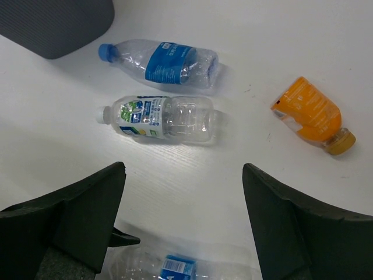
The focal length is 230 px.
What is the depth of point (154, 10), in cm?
45.7
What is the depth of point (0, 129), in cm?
47.5
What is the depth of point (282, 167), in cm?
35.3
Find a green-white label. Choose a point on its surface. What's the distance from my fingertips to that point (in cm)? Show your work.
Where the fingertips would meet: pixel (182, 168), depth ≈ 14.9 cm
Green-white label: pixel (143, 117), depth ≈ 34.5 cm
Forward = object depth - fingertip depth = 34.5 - 14.9 = 19.6 cm
Right of the fingertips ≈ -6.7 cm
Down from the fingertips ≈ -5.0 cm
Total distance = √(forward² + right² + down²) = √(19.6² + (-6.7)² + (-5.0)²) = 21.3 cm
